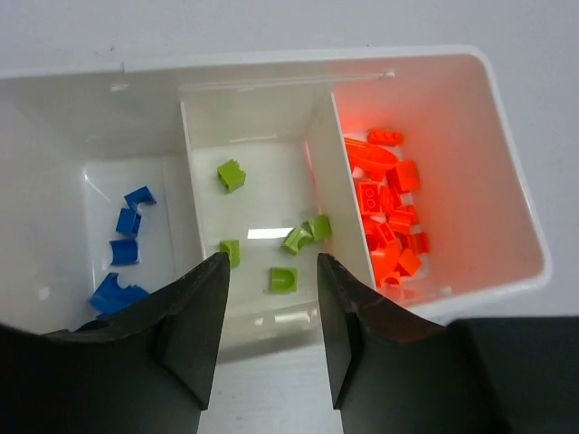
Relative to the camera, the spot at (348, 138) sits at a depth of 27.5 centimeters.
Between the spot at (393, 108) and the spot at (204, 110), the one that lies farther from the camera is the spot at (393, 108).
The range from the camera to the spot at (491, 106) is 20.1 centimeters.
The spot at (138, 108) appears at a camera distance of 19.1 centimeters.
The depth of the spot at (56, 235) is 19.5 centimeters.
